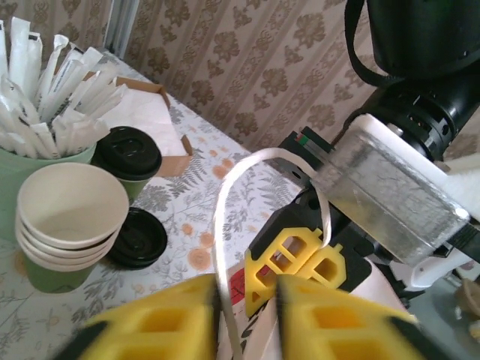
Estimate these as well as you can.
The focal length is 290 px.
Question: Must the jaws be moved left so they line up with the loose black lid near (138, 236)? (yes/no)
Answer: Yes.

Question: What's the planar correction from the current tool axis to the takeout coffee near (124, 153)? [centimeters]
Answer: Go 15.4 centimeters left and 6.0 centimeters down.

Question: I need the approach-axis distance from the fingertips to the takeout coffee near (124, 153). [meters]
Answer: 0.282 meters from the fingertips.

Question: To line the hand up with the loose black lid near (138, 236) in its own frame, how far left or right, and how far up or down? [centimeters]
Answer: Move 15.4 centimeters left and 18.6 centimeters down.

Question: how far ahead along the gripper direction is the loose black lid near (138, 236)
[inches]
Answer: Close to 10.8 inches.

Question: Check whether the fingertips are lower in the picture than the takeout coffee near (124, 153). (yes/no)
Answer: Yes.

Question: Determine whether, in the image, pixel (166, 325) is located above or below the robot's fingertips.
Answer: Pixel (166, 325) appears below the robot's fingertips in the image.

